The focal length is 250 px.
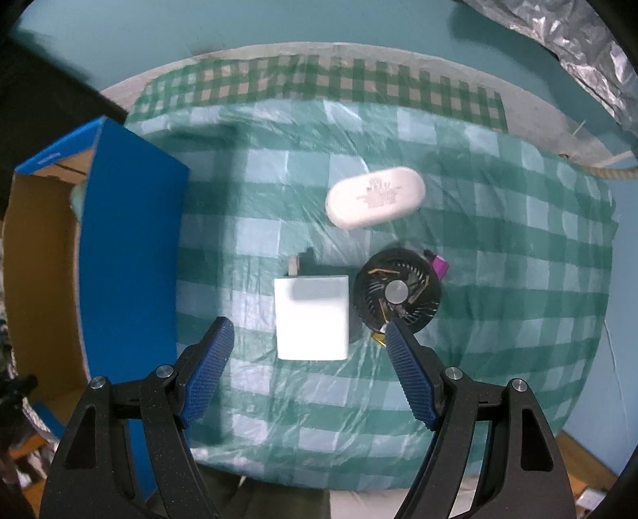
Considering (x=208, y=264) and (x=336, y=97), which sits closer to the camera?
(x=208, y=264)

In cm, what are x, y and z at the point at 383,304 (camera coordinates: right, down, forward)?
(4.1, 2.9, 15.5)

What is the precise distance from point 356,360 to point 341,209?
0.119 m

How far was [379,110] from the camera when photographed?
188 mm

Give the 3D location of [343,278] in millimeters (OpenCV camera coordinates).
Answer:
(17, 13, 165)

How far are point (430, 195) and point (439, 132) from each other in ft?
0.208

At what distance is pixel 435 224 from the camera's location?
0.613 feet

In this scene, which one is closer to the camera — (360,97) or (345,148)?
(345,148)

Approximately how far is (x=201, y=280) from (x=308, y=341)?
107 millimetres

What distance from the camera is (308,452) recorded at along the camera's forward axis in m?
0.192

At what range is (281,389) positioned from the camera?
0.194m

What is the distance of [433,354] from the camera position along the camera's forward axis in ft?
0.277

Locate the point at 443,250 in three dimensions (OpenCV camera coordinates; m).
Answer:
(0.101, -0.007, 0.186)

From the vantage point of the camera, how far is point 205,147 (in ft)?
0.653

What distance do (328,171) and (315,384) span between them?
0.177 meters

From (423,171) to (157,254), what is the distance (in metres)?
0.228

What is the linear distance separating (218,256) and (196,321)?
6.3 cm

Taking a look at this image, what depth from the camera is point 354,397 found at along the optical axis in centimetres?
19.0

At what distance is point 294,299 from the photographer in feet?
0.544

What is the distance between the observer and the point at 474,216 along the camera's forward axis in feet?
0.604

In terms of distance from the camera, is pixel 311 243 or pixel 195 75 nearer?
pixel 311 243
